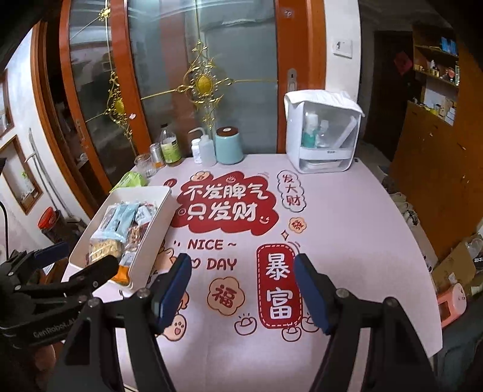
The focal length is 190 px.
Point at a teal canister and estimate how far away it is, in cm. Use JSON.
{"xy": [227, 139], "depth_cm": 65.9}
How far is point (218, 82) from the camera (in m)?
0.61
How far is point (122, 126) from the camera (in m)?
0.74
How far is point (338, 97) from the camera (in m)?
0.49
